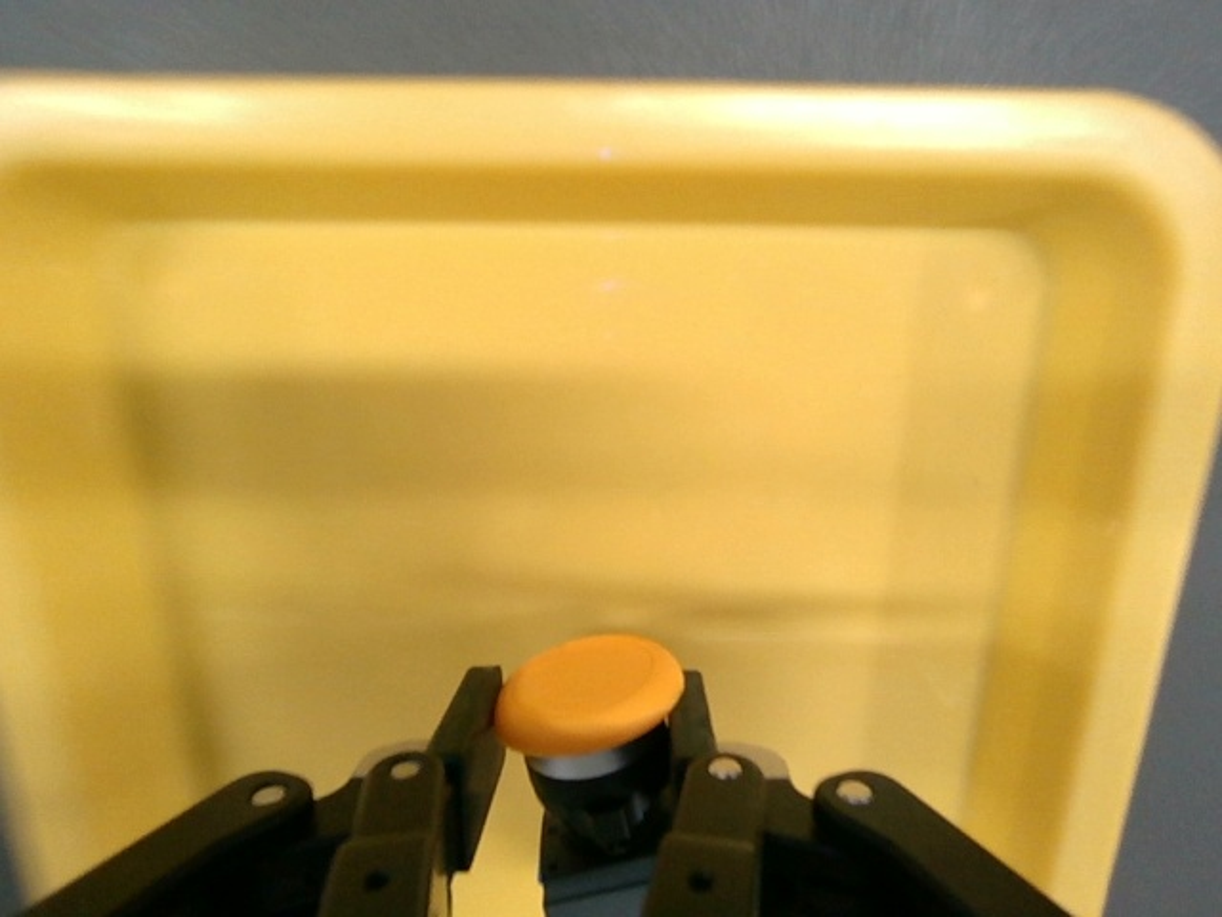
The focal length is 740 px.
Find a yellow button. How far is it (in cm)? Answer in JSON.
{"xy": [587, 696], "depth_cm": 14.3}
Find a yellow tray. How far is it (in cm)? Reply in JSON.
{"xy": [405, 383], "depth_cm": 17.8}
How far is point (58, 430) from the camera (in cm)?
16.2
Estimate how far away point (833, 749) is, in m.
0.206
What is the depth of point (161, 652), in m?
0.190
